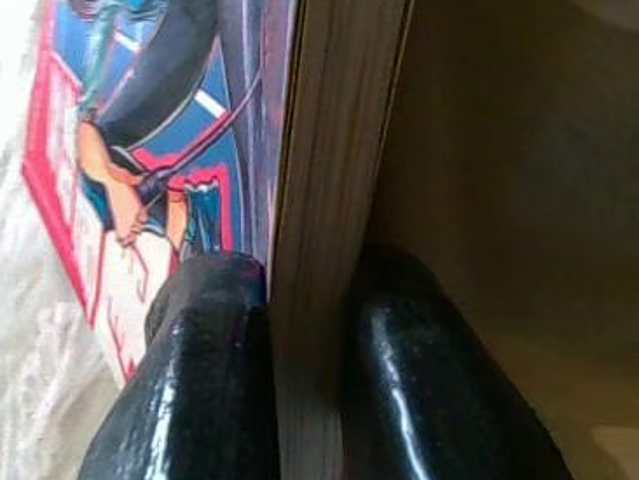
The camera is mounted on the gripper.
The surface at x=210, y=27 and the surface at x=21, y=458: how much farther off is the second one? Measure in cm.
12.4 cm
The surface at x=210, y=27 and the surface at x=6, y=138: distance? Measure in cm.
25.4 cm
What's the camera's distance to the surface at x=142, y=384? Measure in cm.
6.5 cm
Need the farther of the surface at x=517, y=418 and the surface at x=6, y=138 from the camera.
The surface at x=6, y=138
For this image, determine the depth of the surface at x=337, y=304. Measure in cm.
8.2 cm
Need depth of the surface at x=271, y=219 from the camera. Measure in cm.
7.8 cm
